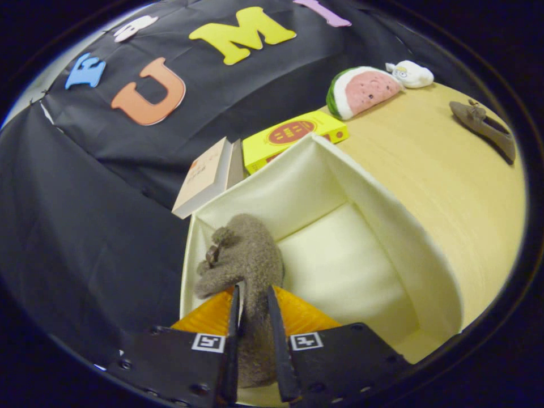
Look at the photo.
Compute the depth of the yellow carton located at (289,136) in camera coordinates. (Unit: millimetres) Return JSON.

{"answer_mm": 427}

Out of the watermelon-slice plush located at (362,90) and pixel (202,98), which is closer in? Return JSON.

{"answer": "watermelon-slice plush located at (362,90)"}

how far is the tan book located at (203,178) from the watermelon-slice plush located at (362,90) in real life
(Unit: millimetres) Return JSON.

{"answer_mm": 526}

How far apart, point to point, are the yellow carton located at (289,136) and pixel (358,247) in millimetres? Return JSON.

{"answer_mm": 337}

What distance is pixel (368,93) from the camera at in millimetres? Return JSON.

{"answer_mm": 364}

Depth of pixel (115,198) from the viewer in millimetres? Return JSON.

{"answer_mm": 621}

